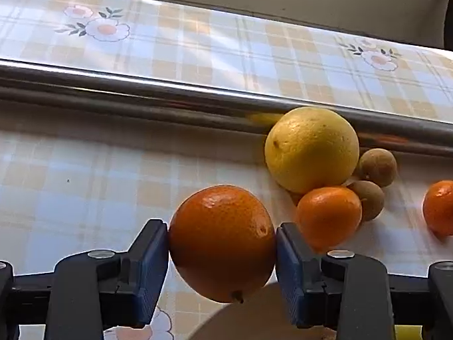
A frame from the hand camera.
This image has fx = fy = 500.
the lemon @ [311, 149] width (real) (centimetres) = 5.8
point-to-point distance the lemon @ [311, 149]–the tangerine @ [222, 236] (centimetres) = 16.0
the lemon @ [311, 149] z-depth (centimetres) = 28.9
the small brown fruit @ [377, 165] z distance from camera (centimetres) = 33.1
